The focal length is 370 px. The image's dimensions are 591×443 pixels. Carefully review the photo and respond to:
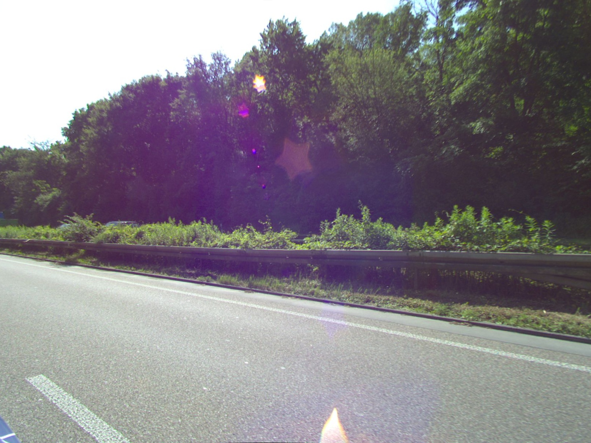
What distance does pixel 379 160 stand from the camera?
84.7 ft

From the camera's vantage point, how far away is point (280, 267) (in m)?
9.00

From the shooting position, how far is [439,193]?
76.2 feet

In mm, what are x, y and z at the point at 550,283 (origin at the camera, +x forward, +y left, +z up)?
(6521, -4279, -1013)

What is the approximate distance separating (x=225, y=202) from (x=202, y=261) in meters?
24.2

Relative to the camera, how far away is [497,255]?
6050mm

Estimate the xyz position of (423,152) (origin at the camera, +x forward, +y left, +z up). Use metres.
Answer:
(24.26, -8.19, 4.29)

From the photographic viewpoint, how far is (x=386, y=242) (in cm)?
764

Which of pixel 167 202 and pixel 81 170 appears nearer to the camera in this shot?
pixel 167 202

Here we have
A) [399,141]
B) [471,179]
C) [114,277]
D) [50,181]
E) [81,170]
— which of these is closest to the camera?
[114,277]

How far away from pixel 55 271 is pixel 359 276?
10.4 metres

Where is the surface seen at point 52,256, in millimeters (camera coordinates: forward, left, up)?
(16548, 11392, -1613)

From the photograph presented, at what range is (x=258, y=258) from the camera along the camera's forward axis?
872 centimetres

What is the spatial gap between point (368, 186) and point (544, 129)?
10.3 metres

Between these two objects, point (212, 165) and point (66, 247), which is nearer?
point (66, 247)

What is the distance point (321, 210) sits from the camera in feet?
93.1

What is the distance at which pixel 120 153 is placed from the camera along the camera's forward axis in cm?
4166

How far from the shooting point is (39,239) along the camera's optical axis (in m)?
19.0

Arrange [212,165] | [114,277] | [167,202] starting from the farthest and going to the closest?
[167,202], [212,165], [114,277]

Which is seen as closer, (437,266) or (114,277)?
(437,266)

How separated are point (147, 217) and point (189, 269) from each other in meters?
35.4

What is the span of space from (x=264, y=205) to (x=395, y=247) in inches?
935

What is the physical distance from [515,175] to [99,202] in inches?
1876
